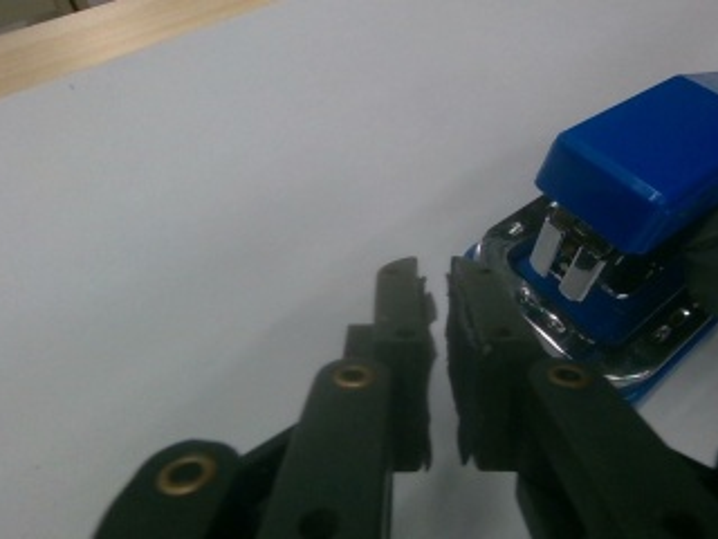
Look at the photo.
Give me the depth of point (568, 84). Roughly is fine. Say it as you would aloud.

Eight inches.

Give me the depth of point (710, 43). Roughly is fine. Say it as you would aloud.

Eight inches.

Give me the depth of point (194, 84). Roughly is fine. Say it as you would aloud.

Eight inches.

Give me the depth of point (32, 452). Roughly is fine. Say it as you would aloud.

Five inches.

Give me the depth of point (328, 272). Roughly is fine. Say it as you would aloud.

Six inches.

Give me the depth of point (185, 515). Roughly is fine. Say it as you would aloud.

Two inches.

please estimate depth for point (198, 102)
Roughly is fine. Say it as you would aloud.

Eight inches.

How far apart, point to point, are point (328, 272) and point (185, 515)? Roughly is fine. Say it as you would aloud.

Four inches.

